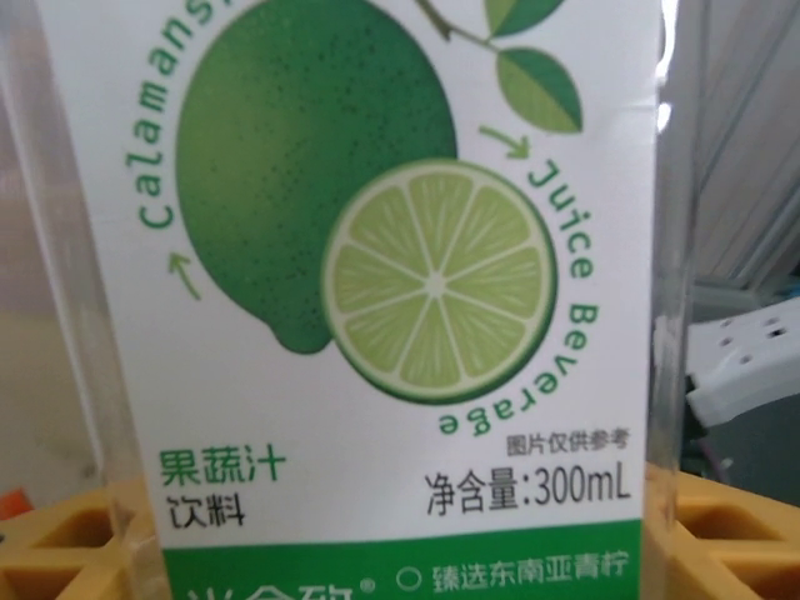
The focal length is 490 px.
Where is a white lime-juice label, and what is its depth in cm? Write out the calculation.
Pixel: (370, 211)
Edges: (109, 299), (649, 299)
Apparent size = 649 - 109 = 540 px
Real size ≈ 5.2 cm
Depth = focal length × real size / apparent size = 490 × 5.2 / 540 = 4.7 cm
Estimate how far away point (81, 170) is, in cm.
4.3
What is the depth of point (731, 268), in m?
0.67
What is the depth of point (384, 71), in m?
0.04
